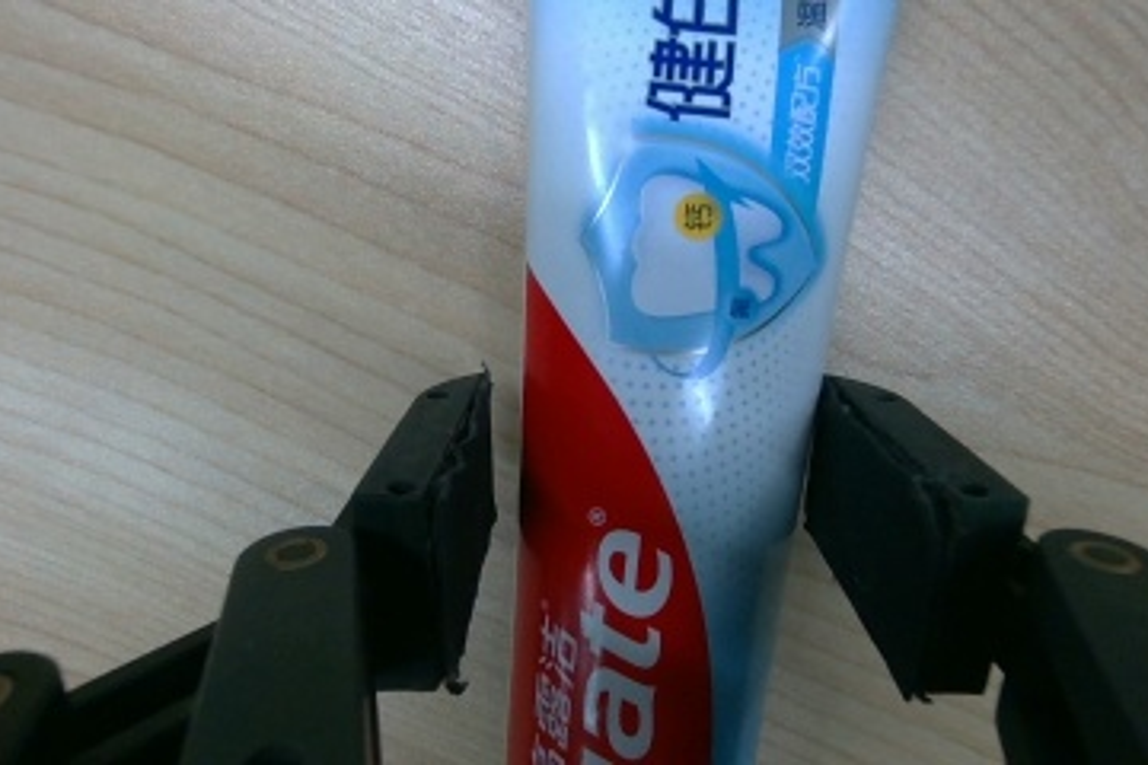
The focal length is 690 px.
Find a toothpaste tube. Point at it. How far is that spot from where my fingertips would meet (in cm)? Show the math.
Where the fingertips would meet: at (646, 435), depth ≈ 11.2 cm
Toothpaste tube: at (668, 396), depth ≈ 8.7 cm
Ahead = object depth - fingertip depth = 8.7 - 11.2 = -2.5 cm
Right of the fingertips ≈ 0.1 cm
Down from the fingertips ≈ -0.7 cm
Straight-line distance = √(ahead² + right² + down²) = √((-2.5)² + 0.1² + (-0.7)²) = 2.6 cm
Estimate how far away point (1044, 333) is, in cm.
10.8
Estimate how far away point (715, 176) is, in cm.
8.4
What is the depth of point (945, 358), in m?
0.109
